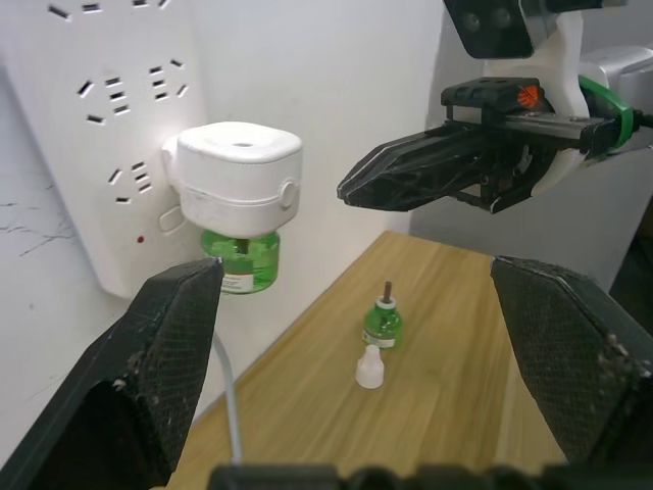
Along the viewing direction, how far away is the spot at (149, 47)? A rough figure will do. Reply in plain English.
18 cm from the camera.

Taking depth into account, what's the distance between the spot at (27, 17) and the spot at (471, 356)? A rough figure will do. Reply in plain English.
Best guess: 45 cm.

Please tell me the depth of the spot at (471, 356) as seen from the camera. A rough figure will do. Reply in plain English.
Close to 44 cm.

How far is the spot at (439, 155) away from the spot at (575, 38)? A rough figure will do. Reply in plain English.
Around 8 cm.

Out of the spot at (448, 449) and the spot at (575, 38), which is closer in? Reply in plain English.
The spot at (575, 38), I think.

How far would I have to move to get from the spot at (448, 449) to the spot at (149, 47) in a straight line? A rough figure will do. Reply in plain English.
The distance is about 36 cm.

